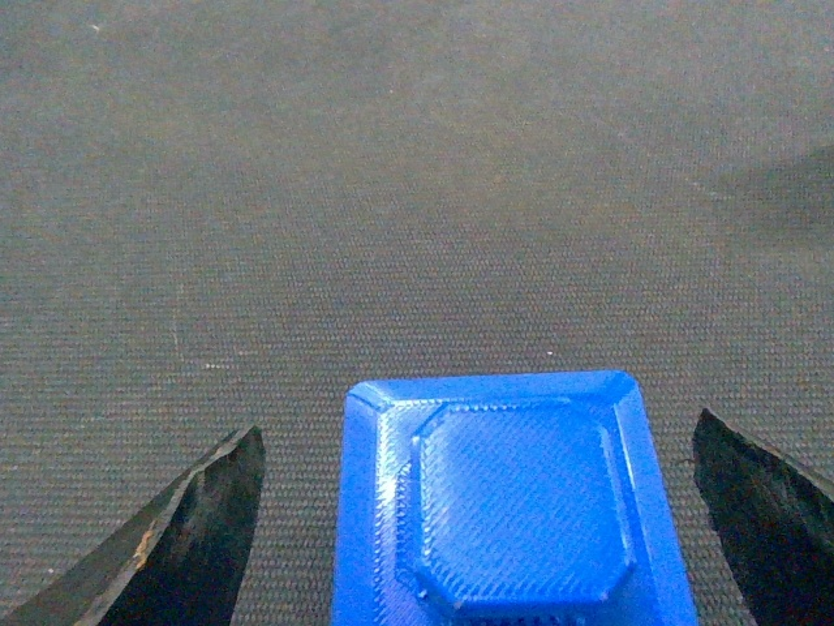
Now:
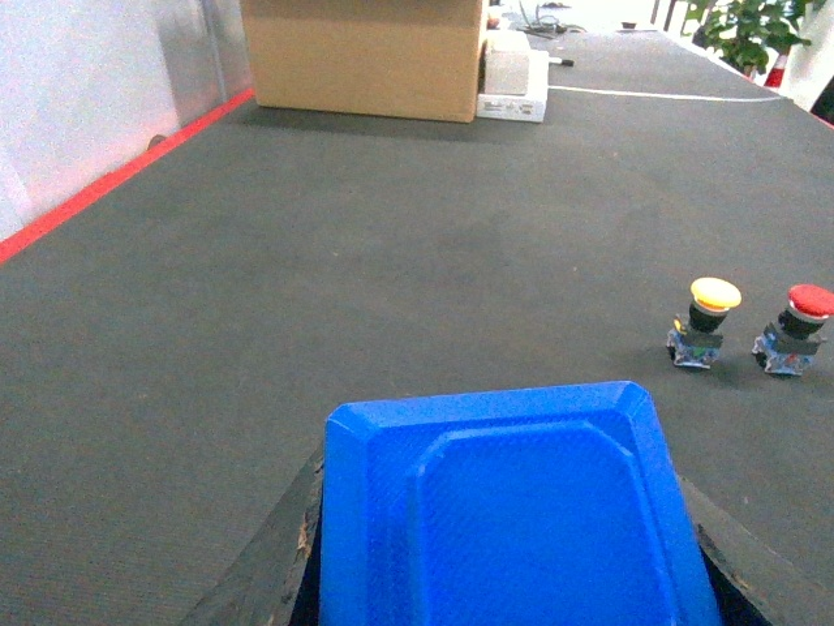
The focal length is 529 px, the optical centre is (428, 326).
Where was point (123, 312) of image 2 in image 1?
out of view
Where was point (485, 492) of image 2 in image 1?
moved
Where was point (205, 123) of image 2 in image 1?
out of view
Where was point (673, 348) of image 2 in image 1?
out of view
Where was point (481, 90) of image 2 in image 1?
out of view
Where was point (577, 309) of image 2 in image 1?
[621, 79]
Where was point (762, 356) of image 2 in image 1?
out of view
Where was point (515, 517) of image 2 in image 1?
moved
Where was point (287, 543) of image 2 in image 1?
on the gripper
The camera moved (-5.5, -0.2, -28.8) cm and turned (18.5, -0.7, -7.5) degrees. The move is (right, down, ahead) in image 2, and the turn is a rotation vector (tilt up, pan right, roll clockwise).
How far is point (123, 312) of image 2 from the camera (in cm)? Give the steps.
Match in image 1: out of view, so can't triangulate
Depth: about 52.7 cm
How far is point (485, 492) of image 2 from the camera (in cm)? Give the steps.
Match in image 1: it moved, so can't triangulate
Depth: about 6.6 cm
